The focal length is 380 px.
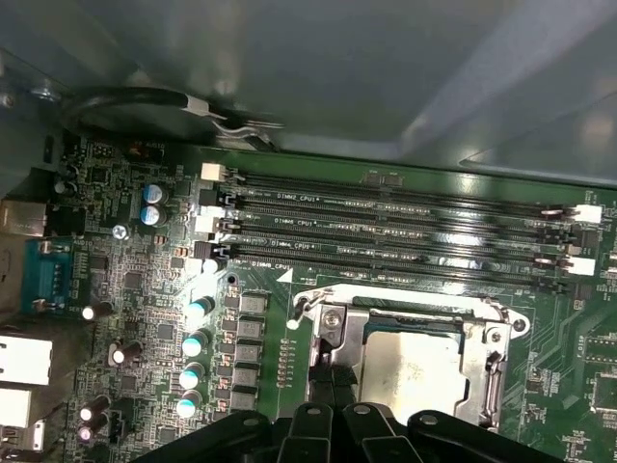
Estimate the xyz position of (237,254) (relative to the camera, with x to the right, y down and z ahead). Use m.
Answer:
(-0.030, 0.008, 0.163)

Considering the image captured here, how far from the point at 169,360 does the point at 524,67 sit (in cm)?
16.6

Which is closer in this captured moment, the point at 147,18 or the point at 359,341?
the point at 147,18

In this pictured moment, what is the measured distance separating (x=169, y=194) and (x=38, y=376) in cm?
8.5

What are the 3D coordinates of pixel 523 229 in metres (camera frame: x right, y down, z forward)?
(0.093, -0.003, 0.163)

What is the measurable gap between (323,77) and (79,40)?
0.186ft

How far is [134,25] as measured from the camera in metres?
0.077

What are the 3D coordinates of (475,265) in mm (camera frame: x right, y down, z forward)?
(73, 13, 165)

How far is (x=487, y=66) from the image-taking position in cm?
7.5

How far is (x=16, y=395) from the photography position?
0.140m

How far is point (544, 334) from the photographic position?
0.167 metres

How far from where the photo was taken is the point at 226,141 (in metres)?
0.159

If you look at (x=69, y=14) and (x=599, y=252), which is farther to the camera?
(x=599, y=252)

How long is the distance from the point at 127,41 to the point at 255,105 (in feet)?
0.146

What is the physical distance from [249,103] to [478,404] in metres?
0.151

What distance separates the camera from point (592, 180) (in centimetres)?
15.8

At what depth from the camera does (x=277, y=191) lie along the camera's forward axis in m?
0.164

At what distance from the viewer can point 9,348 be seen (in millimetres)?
138

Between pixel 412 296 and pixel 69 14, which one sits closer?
pixel 69 14

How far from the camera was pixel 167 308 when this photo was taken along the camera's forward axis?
16.8 centimetres

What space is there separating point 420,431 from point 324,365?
6.2cm
